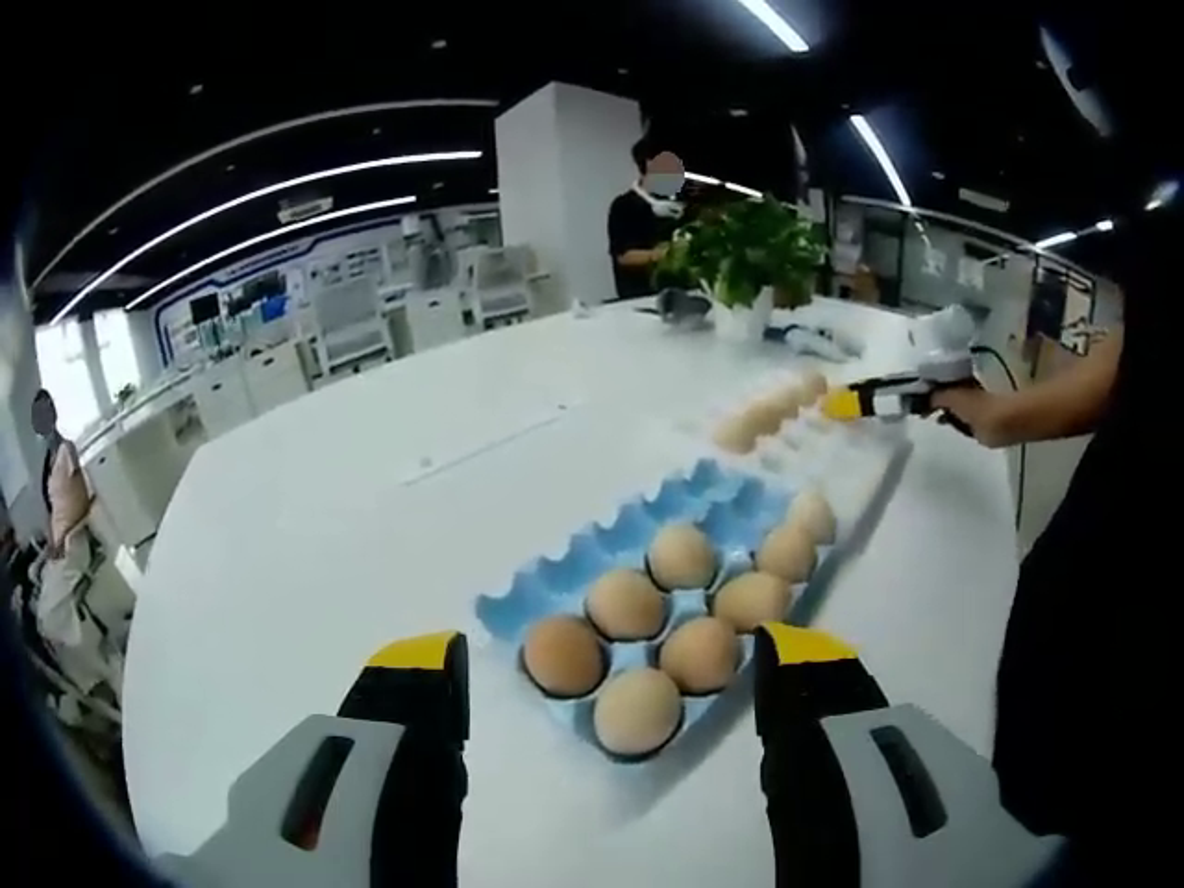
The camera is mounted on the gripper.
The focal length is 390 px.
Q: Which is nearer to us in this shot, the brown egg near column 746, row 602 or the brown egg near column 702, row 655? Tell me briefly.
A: The brown egg near column 702, row 655, it seems.
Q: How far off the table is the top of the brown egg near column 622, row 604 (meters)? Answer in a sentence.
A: Its top is 0.054 meters up.
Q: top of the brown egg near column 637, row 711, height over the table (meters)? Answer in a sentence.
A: Its top is 0.054 meters up.
